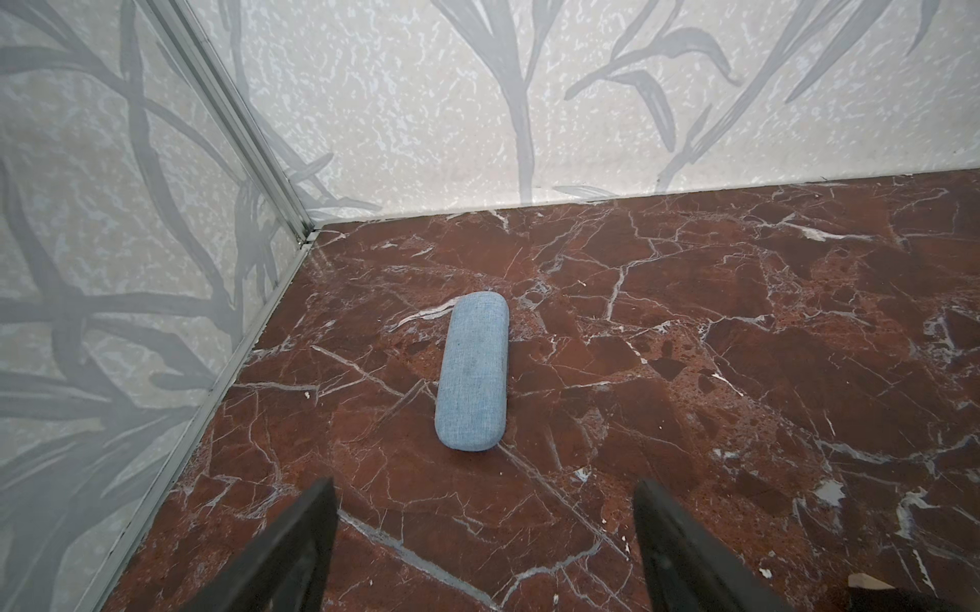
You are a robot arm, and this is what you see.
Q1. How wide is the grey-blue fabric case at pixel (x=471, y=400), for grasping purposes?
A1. Close to 5.9 cm.

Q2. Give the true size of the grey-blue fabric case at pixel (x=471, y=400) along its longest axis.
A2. It's 15.1 cm long.

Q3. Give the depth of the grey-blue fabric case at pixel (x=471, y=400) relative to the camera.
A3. Approximately 29.1 cm.

